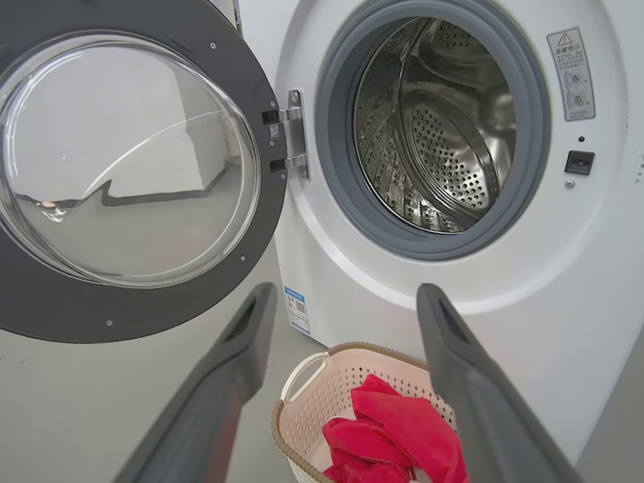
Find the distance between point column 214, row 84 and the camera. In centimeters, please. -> It's roughly 44.8 cm from the lens.
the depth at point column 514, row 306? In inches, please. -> Roughly 16.1 in.
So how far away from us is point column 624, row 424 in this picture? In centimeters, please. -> 54.4 cm or so.
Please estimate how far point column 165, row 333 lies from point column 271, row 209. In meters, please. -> approx 0.487 m
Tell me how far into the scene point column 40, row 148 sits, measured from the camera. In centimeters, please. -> That's 36.3 cm.
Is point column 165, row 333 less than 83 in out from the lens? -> yes
